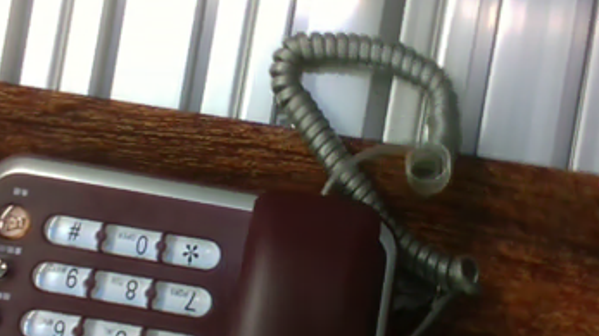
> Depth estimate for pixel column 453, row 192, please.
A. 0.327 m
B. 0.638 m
A
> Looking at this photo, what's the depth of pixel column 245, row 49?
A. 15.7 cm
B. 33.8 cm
B
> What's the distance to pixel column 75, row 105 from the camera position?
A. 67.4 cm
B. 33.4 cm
B
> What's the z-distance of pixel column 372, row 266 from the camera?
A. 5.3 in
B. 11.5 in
B
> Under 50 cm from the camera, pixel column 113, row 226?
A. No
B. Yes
B
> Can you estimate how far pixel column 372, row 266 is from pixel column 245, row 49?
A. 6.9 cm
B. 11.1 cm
B
